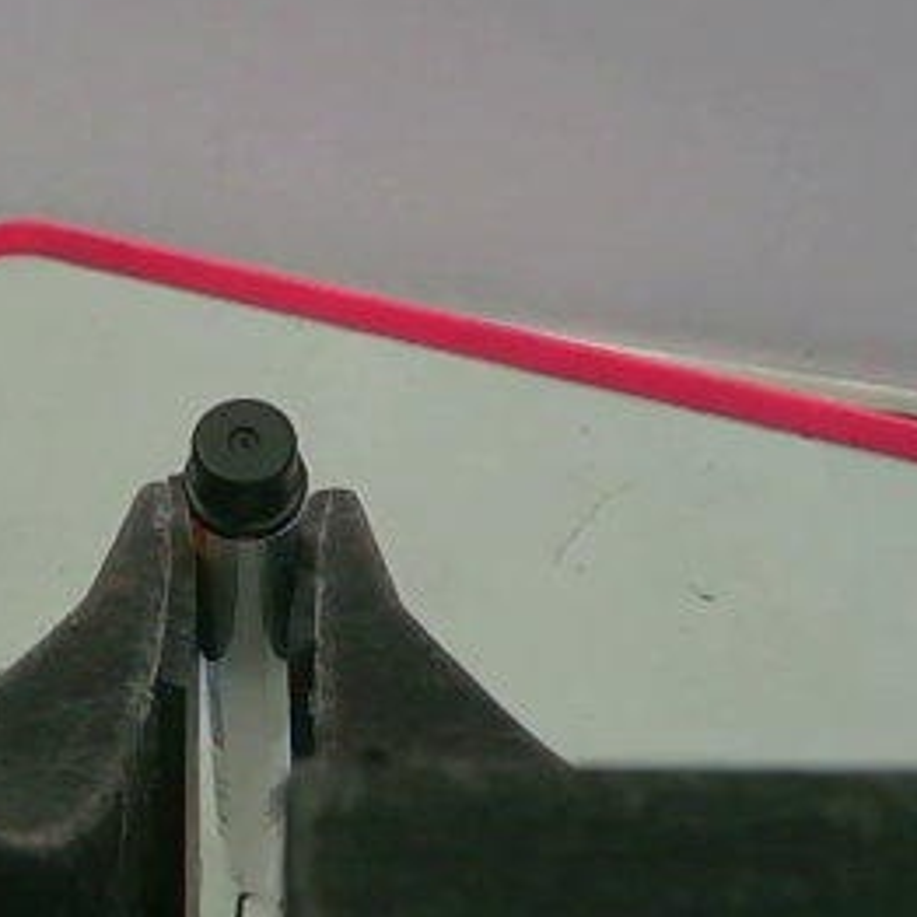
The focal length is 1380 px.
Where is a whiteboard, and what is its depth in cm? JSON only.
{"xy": [684, 565], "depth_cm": 20.6}
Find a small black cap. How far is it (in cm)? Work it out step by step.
Location: (250, 477)
Opposite edges: (246, 400), (246, 537)
Apparent size = 537 - 400 = 137 px
Real size ≈ 1.2 cm
Distance from the camera = focal length × real size / apparent size = 1380 × 1.2 / 137 = 12.1 cm
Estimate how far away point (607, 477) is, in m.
0.209
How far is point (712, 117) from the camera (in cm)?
56.6
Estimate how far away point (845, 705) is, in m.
0.199
